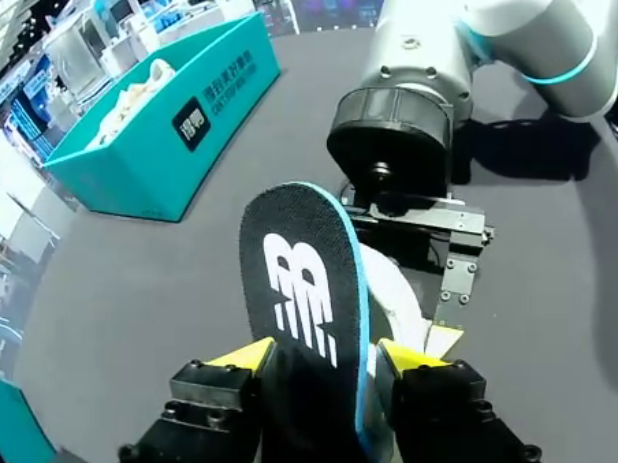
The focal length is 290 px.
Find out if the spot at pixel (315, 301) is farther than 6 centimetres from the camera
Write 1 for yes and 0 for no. 1
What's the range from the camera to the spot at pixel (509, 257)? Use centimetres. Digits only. 21.2
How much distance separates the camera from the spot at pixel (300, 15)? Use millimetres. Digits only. 3562
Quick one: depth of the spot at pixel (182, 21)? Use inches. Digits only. 143.2
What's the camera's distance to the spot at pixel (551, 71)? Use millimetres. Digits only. 143
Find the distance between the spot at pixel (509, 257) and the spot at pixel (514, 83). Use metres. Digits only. 0.347
